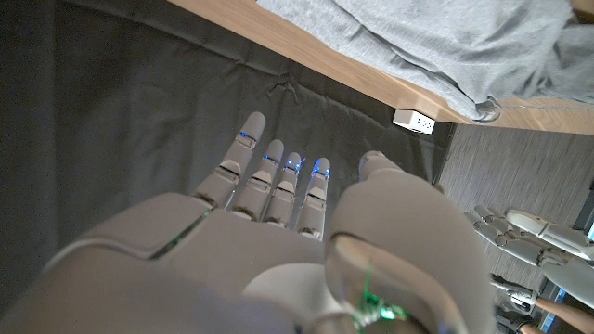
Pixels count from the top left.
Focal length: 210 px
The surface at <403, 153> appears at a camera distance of 79.9 cm.
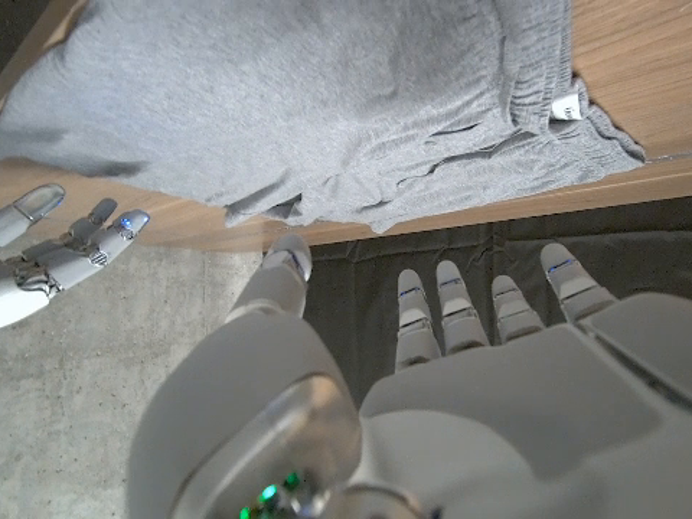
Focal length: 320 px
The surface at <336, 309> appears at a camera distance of 101.2 cm.
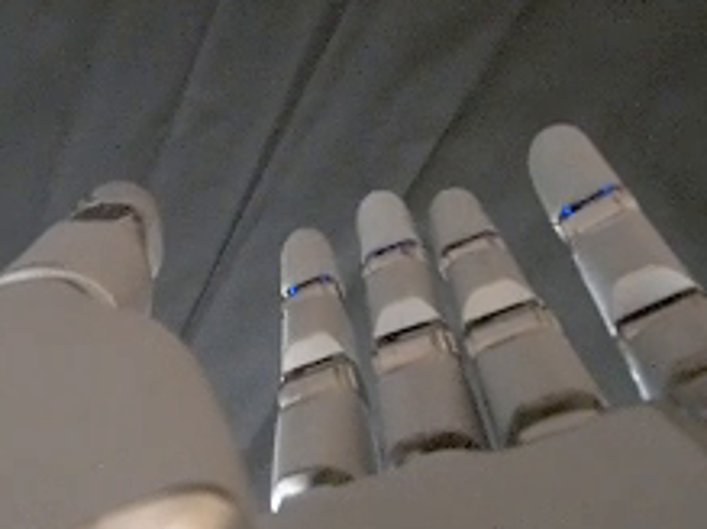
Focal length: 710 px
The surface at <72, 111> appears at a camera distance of 60.1 cm.
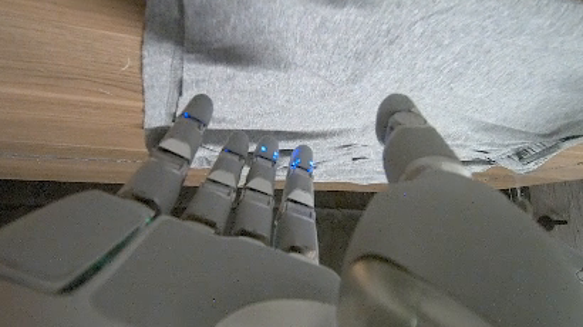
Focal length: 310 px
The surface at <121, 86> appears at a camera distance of 24.8 cm.
